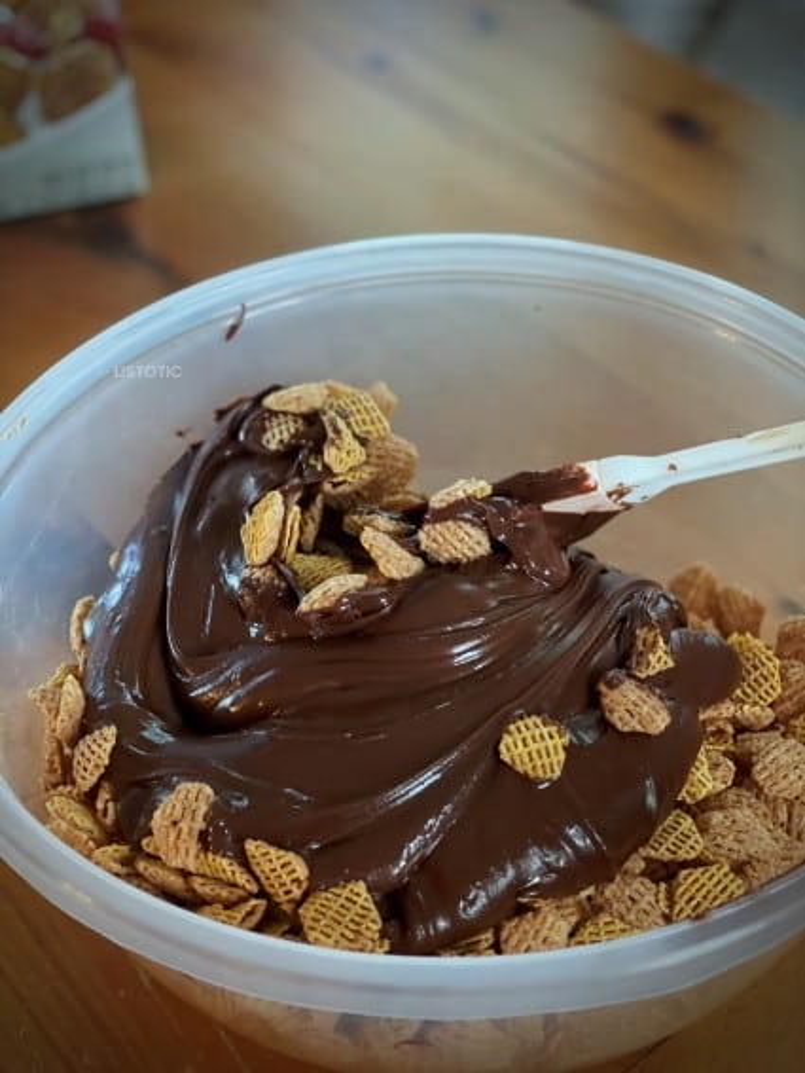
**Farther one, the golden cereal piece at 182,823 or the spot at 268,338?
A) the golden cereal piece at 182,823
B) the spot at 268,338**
B

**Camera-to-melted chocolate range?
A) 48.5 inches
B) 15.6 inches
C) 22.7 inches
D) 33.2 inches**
C

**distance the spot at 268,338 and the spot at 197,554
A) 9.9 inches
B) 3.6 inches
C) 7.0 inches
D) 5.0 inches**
D

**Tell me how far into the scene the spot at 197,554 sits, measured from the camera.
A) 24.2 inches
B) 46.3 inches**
A

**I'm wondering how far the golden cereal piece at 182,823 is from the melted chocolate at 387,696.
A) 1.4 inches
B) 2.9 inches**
B

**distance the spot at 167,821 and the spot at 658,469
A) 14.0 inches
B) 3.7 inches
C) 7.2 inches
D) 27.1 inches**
C

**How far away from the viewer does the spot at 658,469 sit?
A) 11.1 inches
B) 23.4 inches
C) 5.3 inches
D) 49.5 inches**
B

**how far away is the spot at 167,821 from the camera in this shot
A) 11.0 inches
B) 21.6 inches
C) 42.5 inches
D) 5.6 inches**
B

